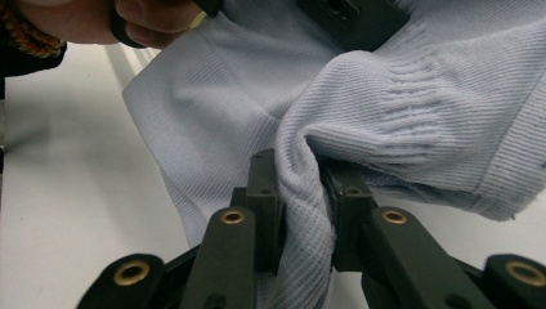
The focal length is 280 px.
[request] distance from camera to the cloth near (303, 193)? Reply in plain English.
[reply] Approximately 77 mm.
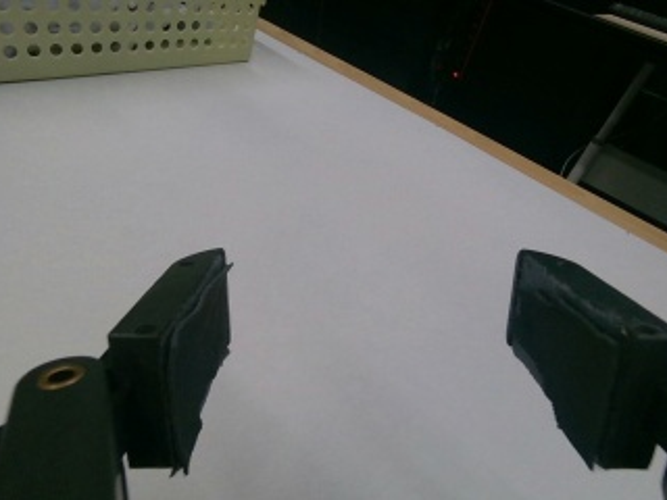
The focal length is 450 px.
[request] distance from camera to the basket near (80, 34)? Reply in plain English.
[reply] Approximately 335 mm.
